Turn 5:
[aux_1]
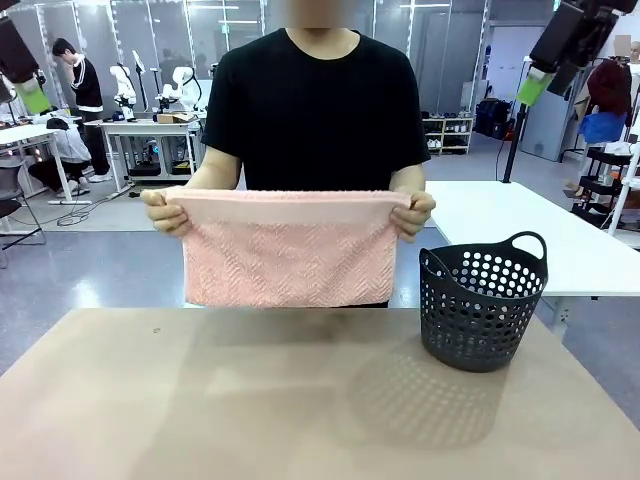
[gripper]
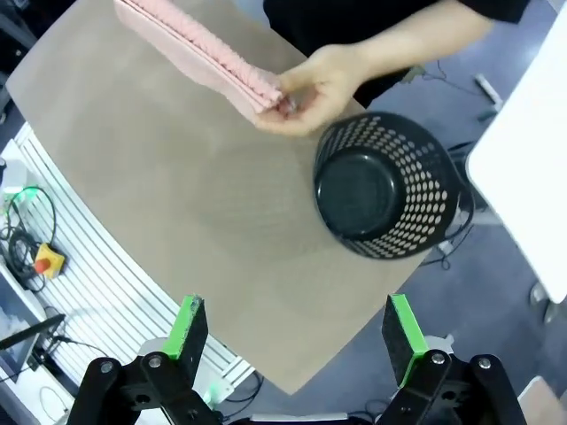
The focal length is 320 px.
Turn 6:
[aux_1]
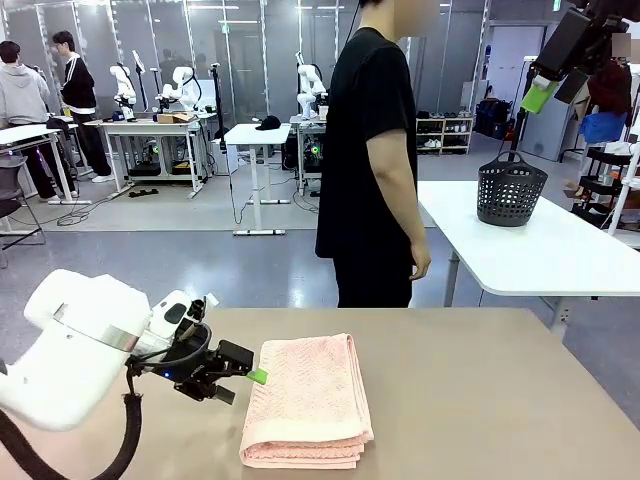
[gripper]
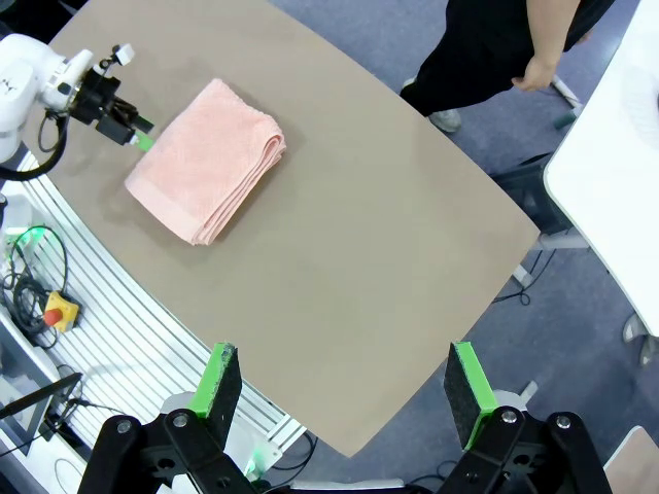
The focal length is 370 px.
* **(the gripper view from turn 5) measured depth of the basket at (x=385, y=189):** 677 mm
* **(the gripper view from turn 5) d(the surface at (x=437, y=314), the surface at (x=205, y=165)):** 1556 mm
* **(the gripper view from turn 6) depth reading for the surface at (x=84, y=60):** 419 mm
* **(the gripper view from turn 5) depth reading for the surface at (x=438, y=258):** 1613 mm
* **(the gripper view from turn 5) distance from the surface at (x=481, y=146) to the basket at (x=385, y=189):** 305 mm
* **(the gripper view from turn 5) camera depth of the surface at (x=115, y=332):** 788 mm
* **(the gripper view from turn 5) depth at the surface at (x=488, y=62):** 1627 mm
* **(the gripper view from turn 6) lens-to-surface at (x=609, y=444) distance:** 1606 mm
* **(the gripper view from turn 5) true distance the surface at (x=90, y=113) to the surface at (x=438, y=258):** 1697 mm
